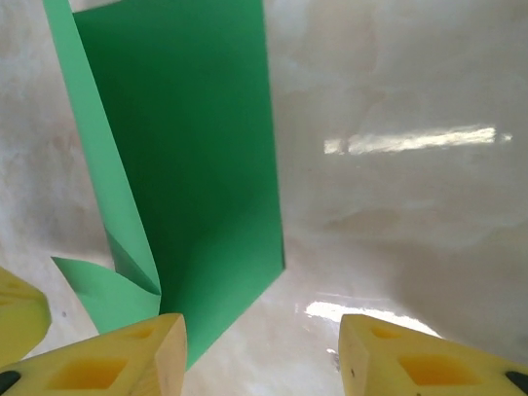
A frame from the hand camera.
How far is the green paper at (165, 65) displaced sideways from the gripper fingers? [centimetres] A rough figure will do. left 4
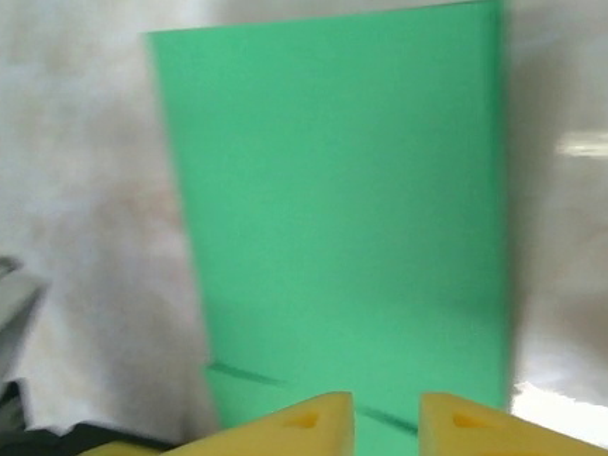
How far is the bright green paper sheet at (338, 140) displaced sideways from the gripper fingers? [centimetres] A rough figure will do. left 1
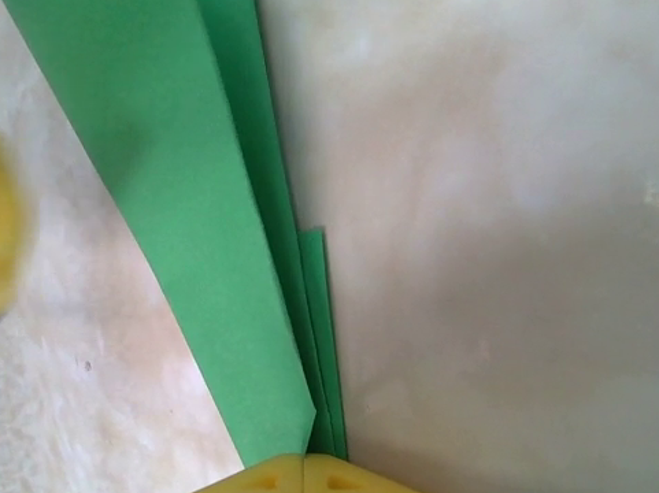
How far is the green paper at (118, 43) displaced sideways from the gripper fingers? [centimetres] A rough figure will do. left 4
